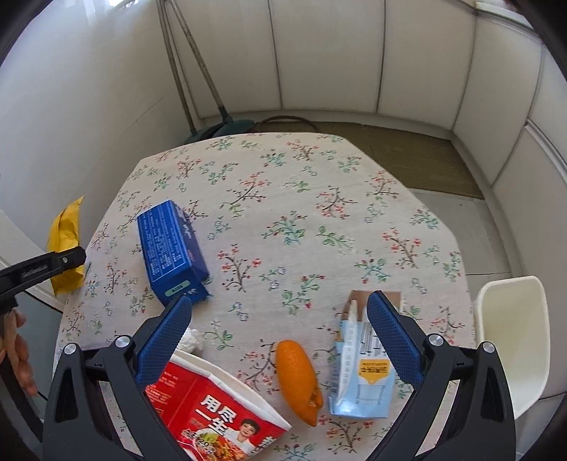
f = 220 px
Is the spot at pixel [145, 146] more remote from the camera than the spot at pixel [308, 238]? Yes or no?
yes

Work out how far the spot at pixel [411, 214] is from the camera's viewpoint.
10.7 inches

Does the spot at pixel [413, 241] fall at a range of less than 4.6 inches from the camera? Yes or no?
no

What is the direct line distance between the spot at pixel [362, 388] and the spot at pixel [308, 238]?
6.9 inches

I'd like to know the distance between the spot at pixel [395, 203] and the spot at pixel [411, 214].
1.1 inches

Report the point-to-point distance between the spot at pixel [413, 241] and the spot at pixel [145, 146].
29.9 inches

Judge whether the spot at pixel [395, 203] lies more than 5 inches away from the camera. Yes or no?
yes

